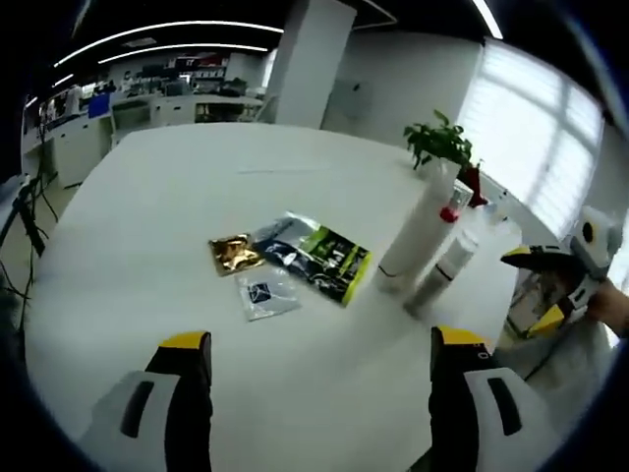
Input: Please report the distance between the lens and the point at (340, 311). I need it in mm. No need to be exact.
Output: Its depth is about 233 mm.
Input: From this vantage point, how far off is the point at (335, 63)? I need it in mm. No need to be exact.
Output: I'd estimate 2215 mm.
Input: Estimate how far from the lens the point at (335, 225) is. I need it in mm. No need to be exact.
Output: Depth: 368 mm.
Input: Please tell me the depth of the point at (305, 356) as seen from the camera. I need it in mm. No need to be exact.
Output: Around 180 mm.
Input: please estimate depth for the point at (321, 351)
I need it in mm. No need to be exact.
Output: The camera is 188 mm from the point at (321, 351).
